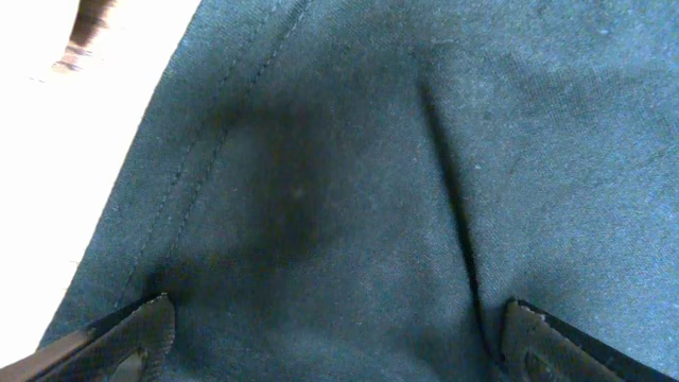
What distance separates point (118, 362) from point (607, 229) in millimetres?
128

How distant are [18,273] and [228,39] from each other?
0.10 metres

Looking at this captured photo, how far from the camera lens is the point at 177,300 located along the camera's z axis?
99 millimetres

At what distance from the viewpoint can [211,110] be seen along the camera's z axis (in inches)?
3.81

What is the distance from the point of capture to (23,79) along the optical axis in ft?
0.33

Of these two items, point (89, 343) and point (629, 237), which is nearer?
point (89, 343)

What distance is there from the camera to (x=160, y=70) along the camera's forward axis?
0.10 metres

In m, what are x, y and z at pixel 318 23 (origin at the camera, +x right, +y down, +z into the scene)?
(-0.006, -0.046, 0.094)

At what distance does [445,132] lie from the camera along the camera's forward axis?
0.10 metres

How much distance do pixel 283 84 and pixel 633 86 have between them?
95 millimetres

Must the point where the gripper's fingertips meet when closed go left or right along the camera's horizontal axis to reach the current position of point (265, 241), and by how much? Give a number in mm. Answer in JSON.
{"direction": "left", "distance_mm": 20}

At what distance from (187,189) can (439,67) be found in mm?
79

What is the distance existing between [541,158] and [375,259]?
0.177 ft

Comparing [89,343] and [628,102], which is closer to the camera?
[89,343]

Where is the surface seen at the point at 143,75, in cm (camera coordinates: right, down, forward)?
(-5.7, -3.3, 9.8)

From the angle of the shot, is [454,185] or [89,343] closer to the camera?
[89,343]

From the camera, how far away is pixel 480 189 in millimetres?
95

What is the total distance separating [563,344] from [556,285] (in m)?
0.03

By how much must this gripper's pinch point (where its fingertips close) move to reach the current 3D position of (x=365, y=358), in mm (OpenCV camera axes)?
(8, 15, 4)

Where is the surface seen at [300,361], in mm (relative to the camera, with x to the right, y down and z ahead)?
(-12, 49, 100)

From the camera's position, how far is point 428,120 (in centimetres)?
9.5

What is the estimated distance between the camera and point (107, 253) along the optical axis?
9.9 centimetres

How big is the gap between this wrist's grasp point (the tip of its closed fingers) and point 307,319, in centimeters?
0.9

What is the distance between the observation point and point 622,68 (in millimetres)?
92
